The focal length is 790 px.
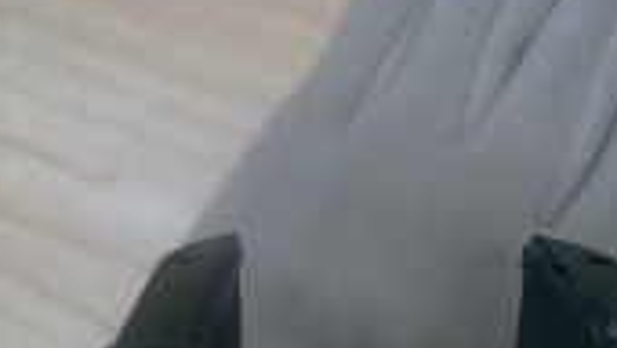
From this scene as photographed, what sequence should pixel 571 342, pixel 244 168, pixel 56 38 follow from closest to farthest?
pixel 571 342
pixel 244 168
pixel 56 38

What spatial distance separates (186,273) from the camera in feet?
0.29

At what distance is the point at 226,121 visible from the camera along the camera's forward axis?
0.562ft

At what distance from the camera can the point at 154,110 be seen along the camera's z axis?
0.572ft

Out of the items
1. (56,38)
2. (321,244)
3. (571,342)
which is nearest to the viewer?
(571,342)

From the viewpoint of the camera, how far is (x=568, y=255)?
0.285 feet

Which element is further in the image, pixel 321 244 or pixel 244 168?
pixel 244 168

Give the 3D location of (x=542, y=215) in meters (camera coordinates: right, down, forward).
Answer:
(0.040, 0.007, 0.134)

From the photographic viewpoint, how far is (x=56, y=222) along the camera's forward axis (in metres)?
0.16

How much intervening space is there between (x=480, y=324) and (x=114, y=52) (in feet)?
0.36

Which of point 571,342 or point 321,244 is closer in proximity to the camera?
point 571,342

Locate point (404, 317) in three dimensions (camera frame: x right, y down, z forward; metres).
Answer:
(0.015, 0.022, 0.121)

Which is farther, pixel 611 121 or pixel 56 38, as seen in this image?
pixel 56 38

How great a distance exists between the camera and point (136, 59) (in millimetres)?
183

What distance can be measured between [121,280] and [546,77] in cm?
9.0

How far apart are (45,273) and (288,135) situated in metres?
0.06

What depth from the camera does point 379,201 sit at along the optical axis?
0.14 meters

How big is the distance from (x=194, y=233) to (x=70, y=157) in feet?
0.11

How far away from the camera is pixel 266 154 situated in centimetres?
16.2

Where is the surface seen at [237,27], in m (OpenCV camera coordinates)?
(-0.016, -0.033, 0.187)

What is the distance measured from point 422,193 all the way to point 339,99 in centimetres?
3.5

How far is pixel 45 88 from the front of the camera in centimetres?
18.0

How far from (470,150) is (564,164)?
0.65 inches
